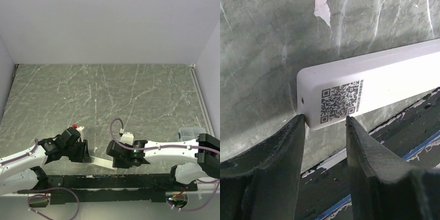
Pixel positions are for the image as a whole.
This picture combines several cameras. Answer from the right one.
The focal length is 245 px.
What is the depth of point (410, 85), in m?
0.18
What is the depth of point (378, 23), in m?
0.16
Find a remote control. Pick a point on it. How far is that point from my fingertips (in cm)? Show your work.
Where the fingertips would meet: pixel (325, 120), depth ≈ 14.9 cm
Remote control: pixel (389, 75), depth ≈ 15.9 cm
Forward = object depth - fingertip depth = 15.9 - 14.9 = 1.0 cm
Right of the fingertips ≈ 4.2 cm
Down from the fingertips ≈ -2.8 cm
Distance = √(forward² + right² + down²) = √(1.0² + 4.2² + (-2.8)²) = 5.1 cm
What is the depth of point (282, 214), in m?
0.09
